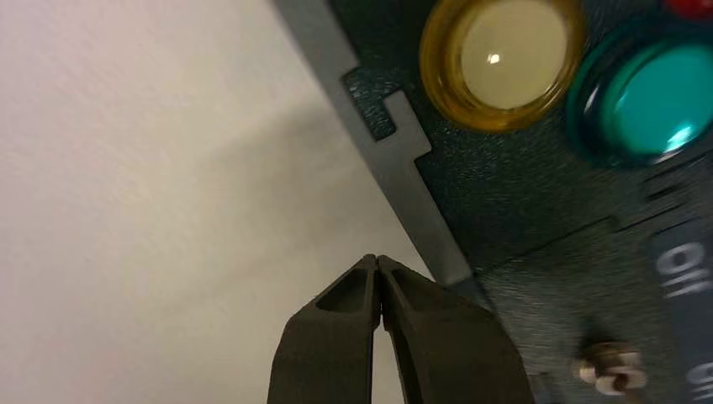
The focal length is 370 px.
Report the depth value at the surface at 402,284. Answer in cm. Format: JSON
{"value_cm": 10.7}
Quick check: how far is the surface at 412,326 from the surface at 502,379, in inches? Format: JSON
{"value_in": 0.8}
